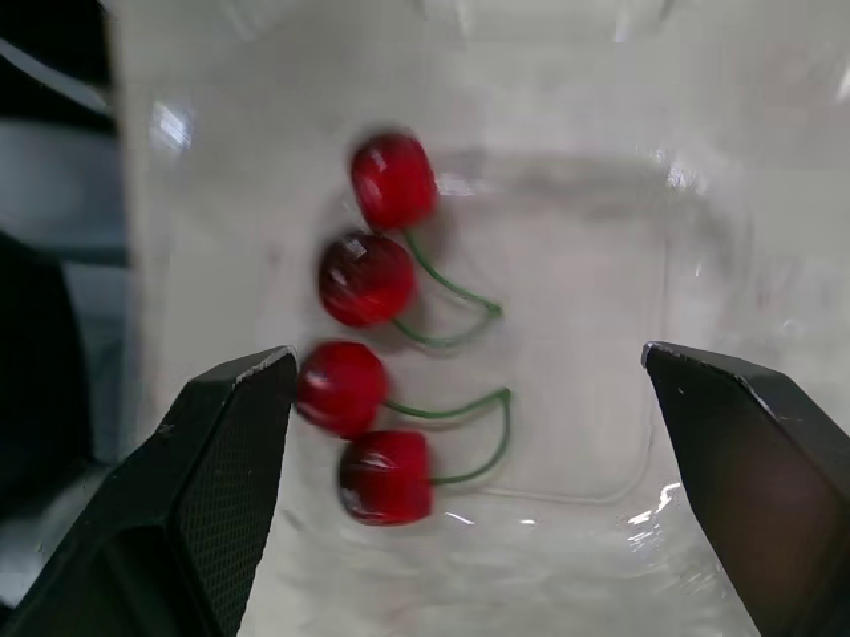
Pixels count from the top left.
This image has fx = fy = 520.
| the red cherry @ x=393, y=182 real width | 24 mm |
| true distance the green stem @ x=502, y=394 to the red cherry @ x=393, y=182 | 77 mm |
